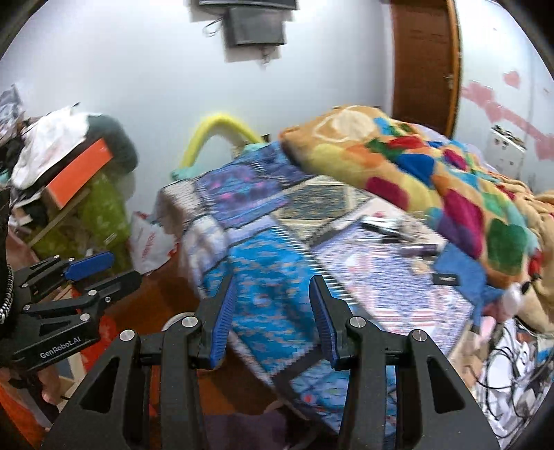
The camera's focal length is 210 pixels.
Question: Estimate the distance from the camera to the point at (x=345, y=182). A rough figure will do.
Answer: 59cm

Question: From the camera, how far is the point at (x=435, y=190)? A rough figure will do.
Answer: 44cm

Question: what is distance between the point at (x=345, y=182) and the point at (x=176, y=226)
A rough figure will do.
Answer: 51cm

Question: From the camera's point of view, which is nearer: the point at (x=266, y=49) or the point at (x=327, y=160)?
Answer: The point at (x=327, y=160)

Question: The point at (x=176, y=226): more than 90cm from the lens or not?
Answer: Nope

